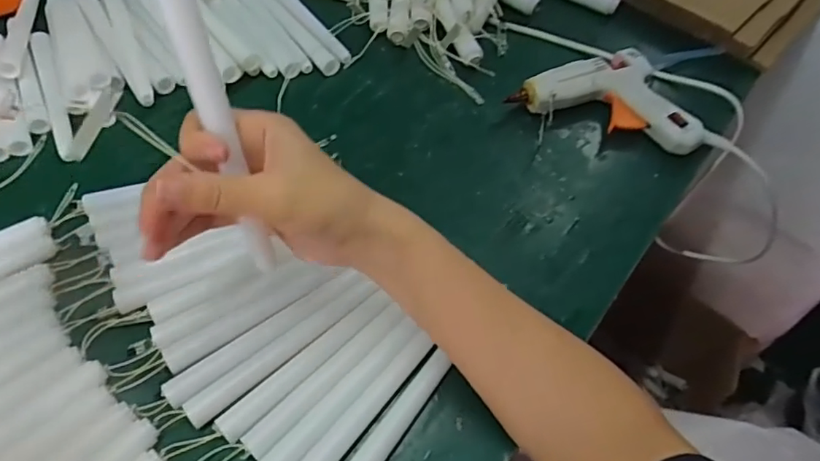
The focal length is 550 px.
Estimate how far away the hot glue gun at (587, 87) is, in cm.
44.9
